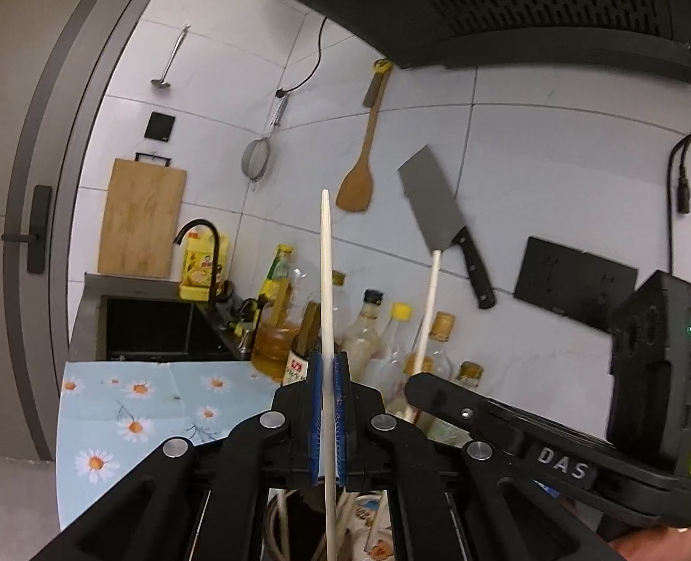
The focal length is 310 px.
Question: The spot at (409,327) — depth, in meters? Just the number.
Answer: 0.507

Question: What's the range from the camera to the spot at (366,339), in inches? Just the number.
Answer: 20.0

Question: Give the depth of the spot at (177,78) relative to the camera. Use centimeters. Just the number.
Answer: 73.2

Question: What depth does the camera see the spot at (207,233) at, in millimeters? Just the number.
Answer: 934

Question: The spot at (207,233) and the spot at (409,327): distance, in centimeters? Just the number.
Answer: 73.8

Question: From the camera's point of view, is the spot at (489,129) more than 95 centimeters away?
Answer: No.

